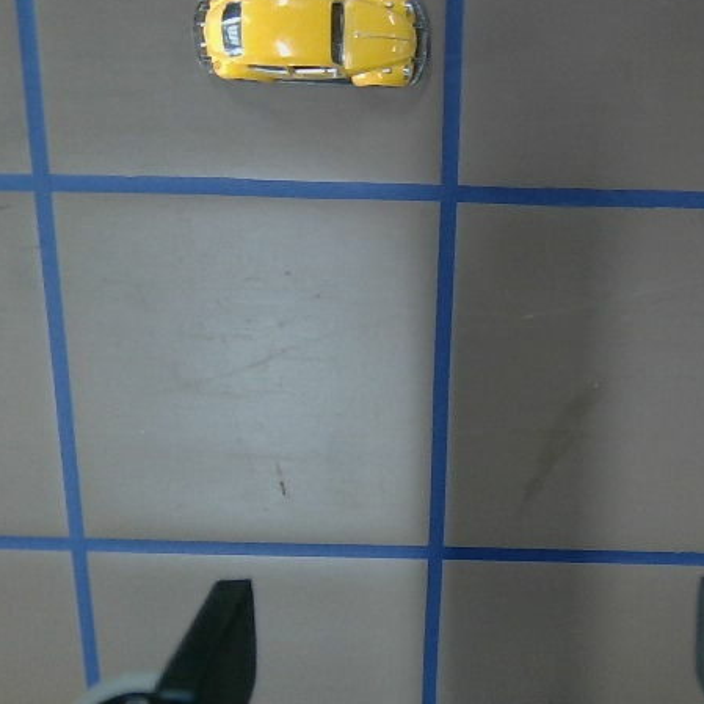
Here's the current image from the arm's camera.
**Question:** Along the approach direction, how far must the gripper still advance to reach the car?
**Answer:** about 0.234 m

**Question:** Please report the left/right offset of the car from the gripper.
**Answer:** left 0.100 m

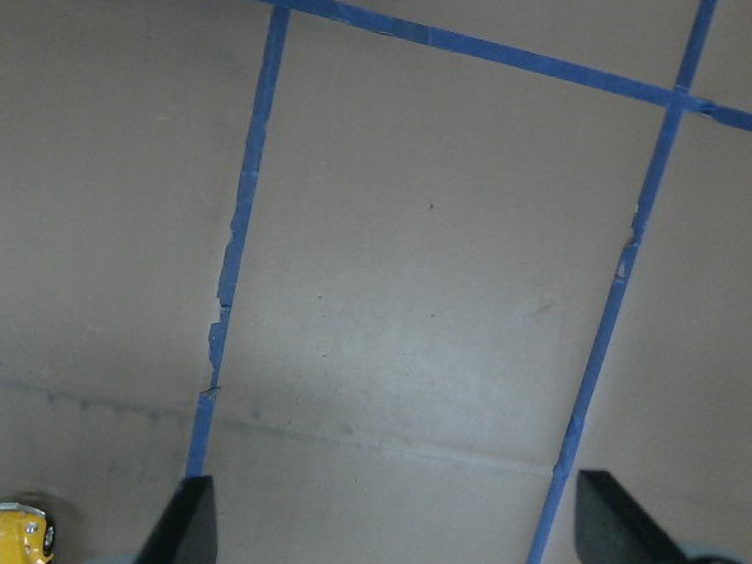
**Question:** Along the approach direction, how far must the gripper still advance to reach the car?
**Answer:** about 0.183 m

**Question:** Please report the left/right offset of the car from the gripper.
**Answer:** left 0.216 m

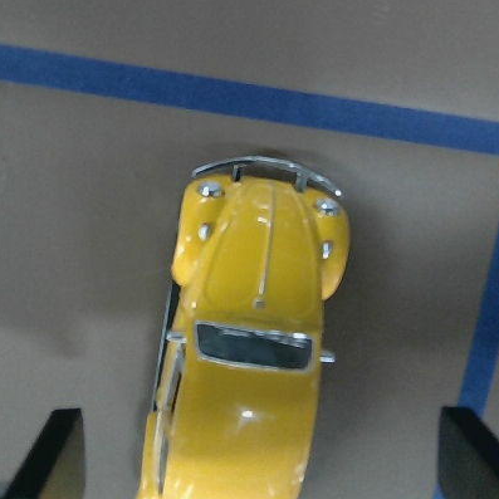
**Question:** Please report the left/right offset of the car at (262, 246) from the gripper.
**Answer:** left 0.001 m

